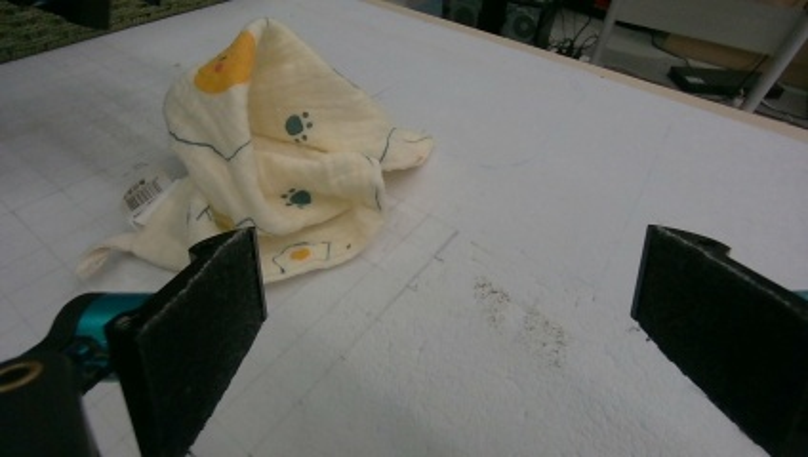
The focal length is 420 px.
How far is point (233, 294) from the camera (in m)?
0.081
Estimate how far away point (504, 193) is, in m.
0.255
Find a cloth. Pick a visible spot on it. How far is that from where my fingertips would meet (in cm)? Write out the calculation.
Where the fingertips would meet: pixel (436, 252), depth ≈ 11.2 cm
Cloth: pixel (286, 143), depth ≈ 21.6 cm
Ahead = object depth − fingertip depth = 21.6 − 11.2 = 10.4 cm
Right of the fingertips ≈ -7.0 cm
Down from the fingertips ≈ -5.0 cm
Distance = √(ahead² + right² + down²) = √(10.4² + (-7.0)² + (-5.0)²) = 13.5 cm
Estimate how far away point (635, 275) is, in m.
0.215
